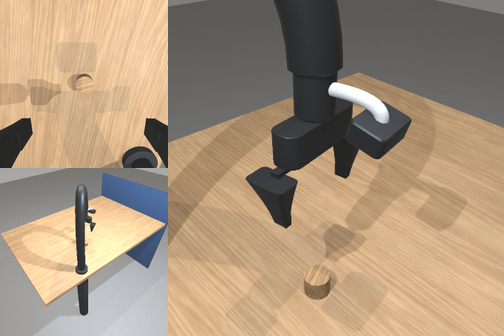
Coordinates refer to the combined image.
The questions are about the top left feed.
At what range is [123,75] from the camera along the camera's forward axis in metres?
0.27

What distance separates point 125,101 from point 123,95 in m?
0.02

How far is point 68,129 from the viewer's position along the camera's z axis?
31.0 centimetres

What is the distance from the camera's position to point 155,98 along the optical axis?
0.950 feet

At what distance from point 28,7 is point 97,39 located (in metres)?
0.15

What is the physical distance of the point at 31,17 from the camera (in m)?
0.24

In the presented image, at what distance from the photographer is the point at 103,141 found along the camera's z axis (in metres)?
0.32

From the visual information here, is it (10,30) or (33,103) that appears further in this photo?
(33,103)

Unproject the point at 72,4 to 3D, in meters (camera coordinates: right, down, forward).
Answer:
(-0.022, -0.154, 0.235)

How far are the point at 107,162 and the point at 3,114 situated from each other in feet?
0.99

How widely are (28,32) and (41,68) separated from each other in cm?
7.5

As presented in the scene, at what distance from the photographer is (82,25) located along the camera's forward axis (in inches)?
9.64

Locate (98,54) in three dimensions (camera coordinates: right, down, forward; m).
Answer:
(0.032, -0.064, 0.260)

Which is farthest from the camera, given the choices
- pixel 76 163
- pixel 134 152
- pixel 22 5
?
pixel 76 163

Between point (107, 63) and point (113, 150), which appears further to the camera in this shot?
point (113, 150)

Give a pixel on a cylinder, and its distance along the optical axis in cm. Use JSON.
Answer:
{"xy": [84, 83], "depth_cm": 24.7}

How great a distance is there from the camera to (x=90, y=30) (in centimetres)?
24.8

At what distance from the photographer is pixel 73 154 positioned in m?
0.33
